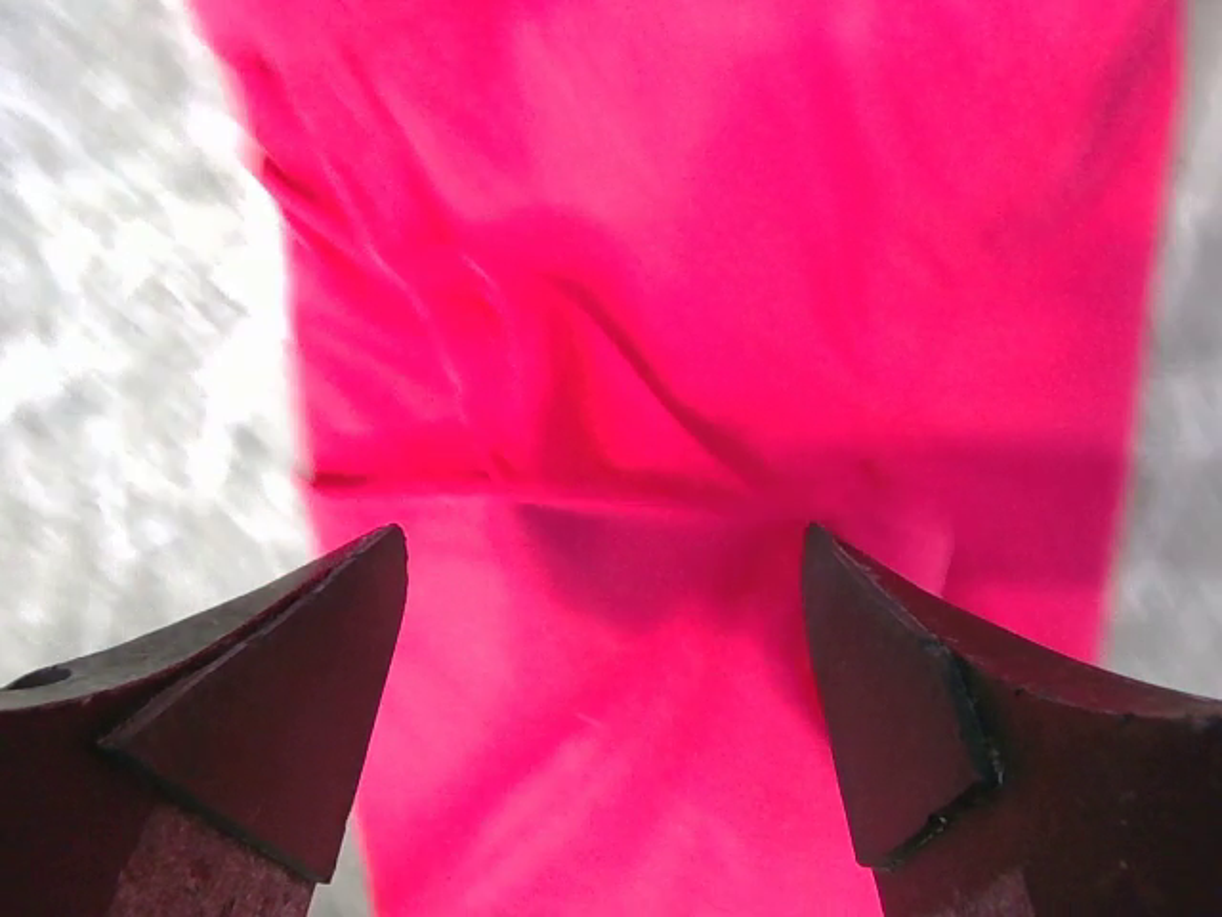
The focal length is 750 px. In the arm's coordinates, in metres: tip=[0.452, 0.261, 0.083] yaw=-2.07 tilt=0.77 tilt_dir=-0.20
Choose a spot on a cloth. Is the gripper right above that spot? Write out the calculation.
Cloth: at (669, 281)
Spot straight below the gripper: (671, 490)
Gap right in the picture ~ -0.001 m
Gap up in the picture ~ 0.056 m
Picture right, in the arm's axes = (cos(yaw), sin(yaw)) = (cos(-2.07), sin(-2.07)) = (-0.479, -0.878)
Picture up, in the arm's axes = (-sin(yaw), cos(yaw)) = (0.878, -0.479)
Move = gap right * picture right + gap up * picture up = -0.001 * (-0.479, -0.878) + 0.056 * (0.878, -0.479) = (0.050, -0.026) m
Goal = tip + move = (0.452, 0.261) + (0.050, -0.026) = (0.502, 0.235) m
Distance to move = sqrt(0.050**2 + (-0.026)**2) = 0.056 m
Lined up (within 0.02 m)? 0.056 >= 0.02, so no
